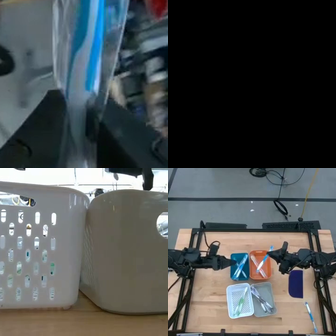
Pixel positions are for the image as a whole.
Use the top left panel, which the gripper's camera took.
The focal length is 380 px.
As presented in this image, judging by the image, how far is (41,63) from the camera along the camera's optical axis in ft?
12.42

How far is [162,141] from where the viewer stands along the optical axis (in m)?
0.08

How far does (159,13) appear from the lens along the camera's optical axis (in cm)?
484.3

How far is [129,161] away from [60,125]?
0.02 meters

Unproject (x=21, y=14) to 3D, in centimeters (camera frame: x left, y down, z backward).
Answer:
(61.4, -67.9, -359.4)

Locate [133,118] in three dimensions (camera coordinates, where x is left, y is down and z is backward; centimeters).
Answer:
(-1.1, 0.7, -8.8)

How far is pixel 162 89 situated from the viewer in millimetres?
4899

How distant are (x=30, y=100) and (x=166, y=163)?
3.32m

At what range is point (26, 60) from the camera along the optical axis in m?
3.43

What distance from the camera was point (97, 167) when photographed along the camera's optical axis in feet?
0.29

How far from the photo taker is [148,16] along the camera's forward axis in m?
4.85

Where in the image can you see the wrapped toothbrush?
(78, 79)

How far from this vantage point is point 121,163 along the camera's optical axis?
0.07 m
